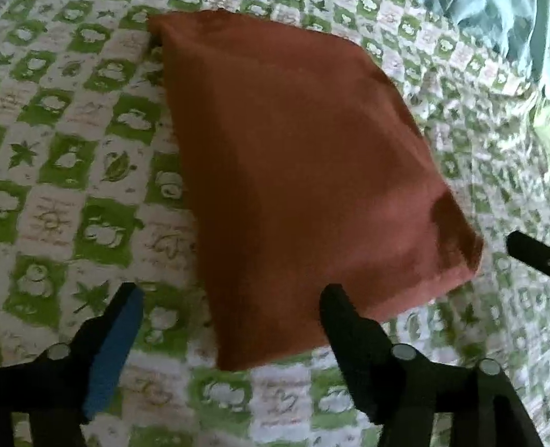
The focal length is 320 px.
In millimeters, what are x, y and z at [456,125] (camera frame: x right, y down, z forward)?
(271, -137, 399)

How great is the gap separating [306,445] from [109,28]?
393 mm

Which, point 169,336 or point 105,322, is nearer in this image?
point 105,322

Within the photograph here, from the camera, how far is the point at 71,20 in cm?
23.1

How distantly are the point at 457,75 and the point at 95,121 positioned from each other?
21.53 inches

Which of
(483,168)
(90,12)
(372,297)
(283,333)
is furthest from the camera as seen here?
(483,168)

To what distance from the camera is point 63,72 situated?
210 millimetres

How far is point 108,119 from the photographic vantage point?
0.210 m

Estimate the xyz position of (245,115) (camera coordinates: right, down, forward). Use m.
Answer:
(-0.019, -0.070, 0.200)

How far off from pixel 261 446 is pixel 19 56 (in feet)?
1.223

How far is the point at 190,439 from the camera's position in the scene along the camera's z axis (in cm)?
14.5

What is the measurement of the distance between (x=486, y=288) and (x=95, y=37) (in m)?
0.475

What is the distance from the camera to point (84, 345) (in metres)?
0.073

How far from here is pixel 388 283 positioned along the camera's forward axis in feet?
0.684

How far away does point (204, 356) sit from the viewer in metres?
0.176

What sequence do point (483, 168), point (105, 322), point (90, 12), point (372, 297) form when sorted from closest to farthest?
point (105, 322)
point (372, 297)
point (90, 12)
point (483, 168)

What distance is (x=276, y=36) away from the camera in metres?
0.275

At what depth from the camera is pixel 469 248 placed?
0.248 m

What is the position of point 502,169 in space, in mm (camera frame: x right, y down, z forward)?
(353, -74, 395)

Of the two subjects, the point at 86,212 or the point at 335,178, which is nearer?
the point at 86,212

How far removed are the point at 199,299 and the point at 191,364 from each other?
41mm

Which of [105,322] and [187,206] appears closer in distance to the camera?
[105,322]

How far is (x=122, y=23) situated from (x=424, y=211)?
33.8 cm
